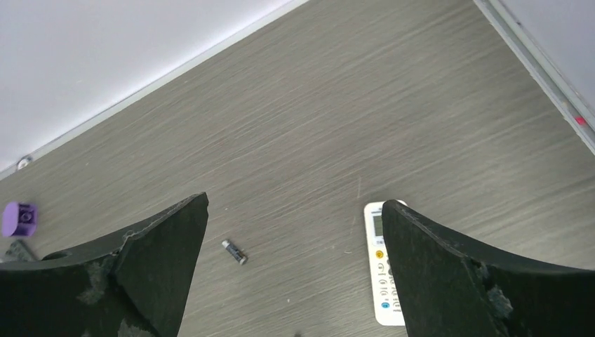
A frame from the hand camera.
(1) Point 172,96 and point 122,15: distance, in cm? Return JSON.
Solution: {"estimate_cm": 13.8}
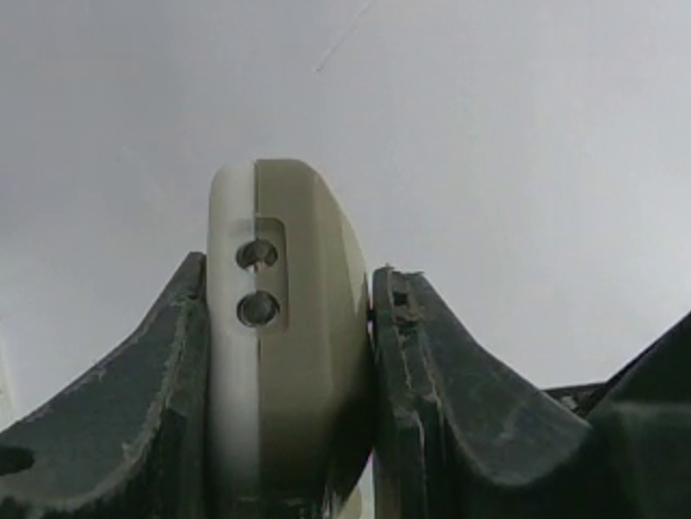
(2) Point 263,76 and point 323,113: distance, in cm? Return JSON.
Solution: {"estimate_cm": 6.3}
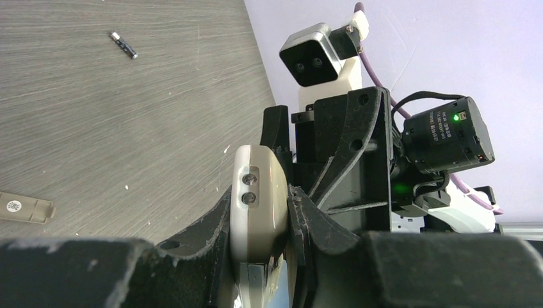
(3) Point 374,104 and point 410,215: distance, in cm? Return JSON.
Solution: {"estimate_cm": 19.0}
